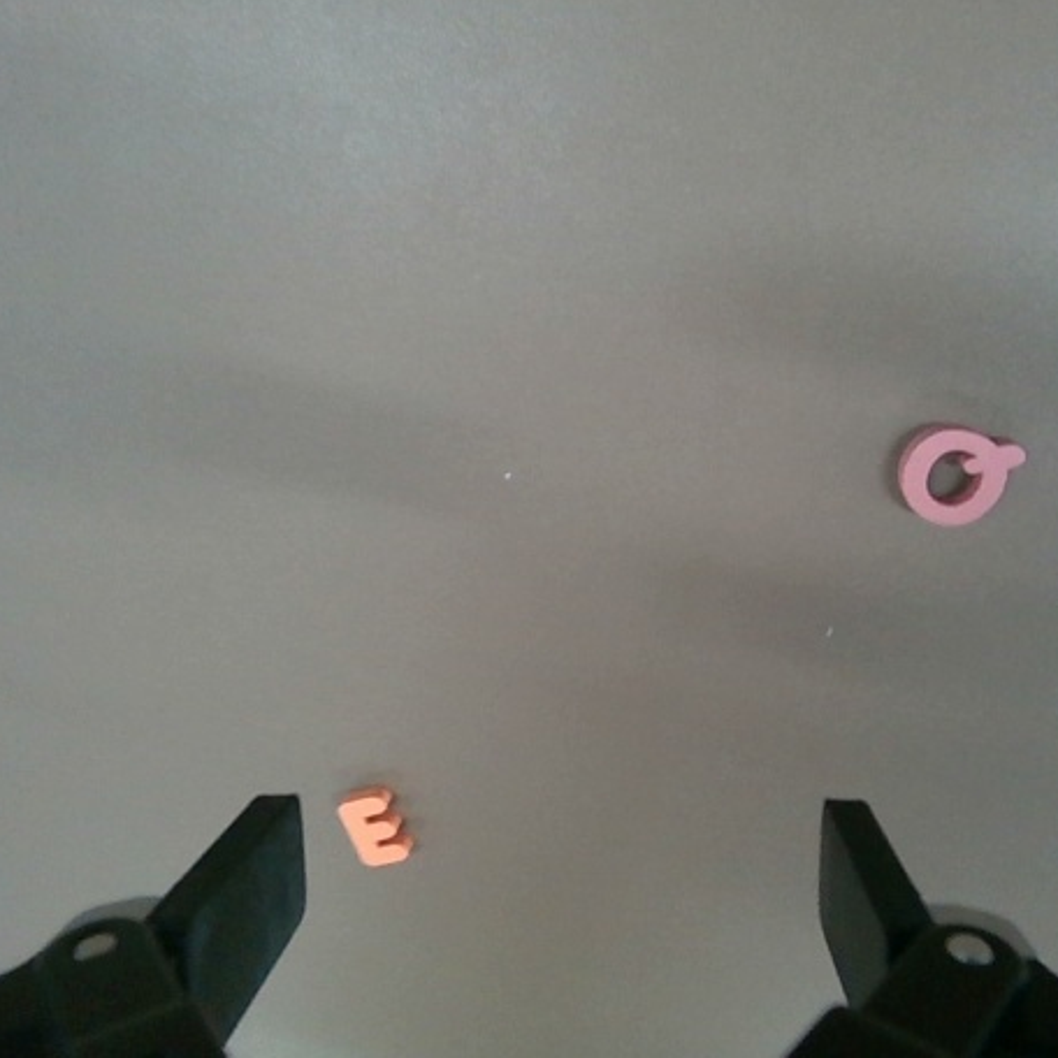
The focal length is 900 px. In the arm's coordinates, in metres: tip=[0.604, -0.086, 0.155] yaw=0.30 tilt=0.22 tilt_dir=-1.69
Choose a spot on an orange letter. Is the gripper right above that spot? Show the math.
Orange letter: at (372, 827)
Going straight down, the gripper lands at: (629, 554)
Error right in the picture ≈ -0.106 m
Error up in the picture ≈ -0.117 m
Picture right, in the arm's axes = (cos(yaw), sin(yaw)) = (cos(0.30), sin(0.30)) = (0.955, 0.296)
Picture up, in the arm's axes = (-sin(yaw), cos(yaw)) = (-0.296, 0.955)
Move = error right · picture right + error up · picture up = -0.106 · (0.955, 0.296) + (-0.117) · (-0.296, 0.955) = (-0.067, -0.143) m
Goal = tip + move = (0.604, -0.086) + (-0.067, -0.143) = (0.537, -0.229) m
Distance to move = √((-0.067)² + (-0.143)²) = 0.158 m
Lined up (within 0.02 m)? 0.158 ≥ 0.02, so no
